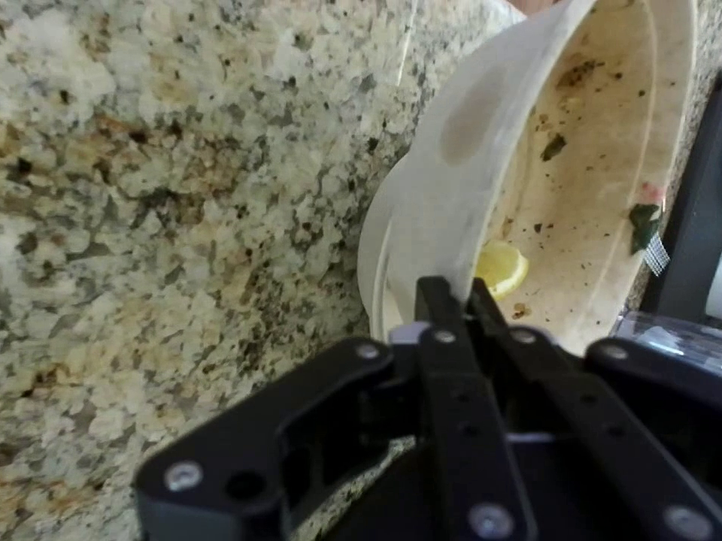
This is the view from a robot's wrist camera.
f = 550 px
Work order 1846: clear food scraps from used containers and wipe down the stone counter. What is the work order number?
Work order 1846

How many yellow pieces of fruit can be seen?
There is one yellow piece of fruit.

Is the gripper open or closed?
The gripper looks closed on the rim of the white container.

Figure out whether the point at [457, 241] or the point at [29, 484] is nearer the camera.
The point at [457, 241]

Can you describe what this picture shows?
A black gripper is at the rim of a tilted, stained white container holding a lemon wedge and dark food scraps, above a speckled stone countertop.

